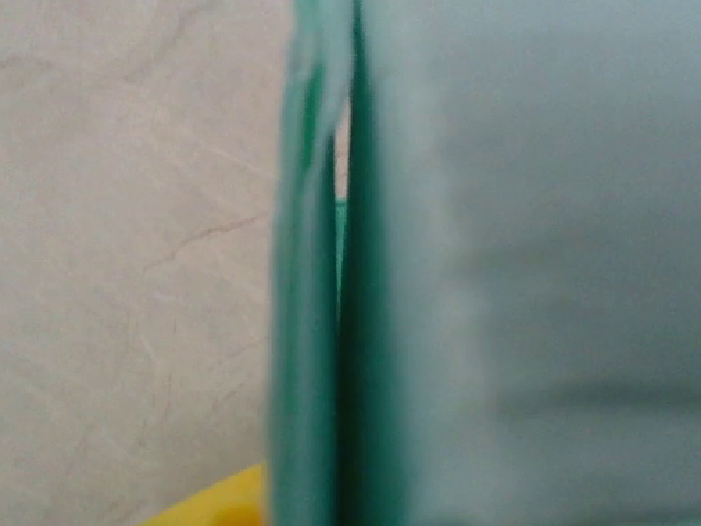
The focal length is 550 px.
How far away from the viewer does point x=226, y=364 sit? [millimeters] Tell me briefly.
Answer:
Point x=226, y=364 has a depth from the camera of 111mm.
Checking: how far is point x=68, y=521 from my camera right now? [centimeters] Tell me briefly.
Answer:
The distance between the lens and point x=68, y=521 is 9.0cm.
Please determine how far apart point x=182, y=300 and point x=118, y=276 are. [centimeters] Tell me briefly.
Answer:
The real-world distance between point x=182, y=300 and point x=118, y=276 is approximately 1.4cm.
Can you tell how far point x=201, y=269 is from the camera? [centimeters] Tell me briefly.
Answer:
The camera is separated from point x=201, y=269 by 11.8cm.
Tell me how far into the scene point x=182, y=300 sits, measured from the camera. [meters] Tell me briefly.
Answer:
The depth of point x=182, y=300 is 0.113m.
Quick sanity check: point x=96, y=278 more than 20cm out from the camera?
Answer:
No.
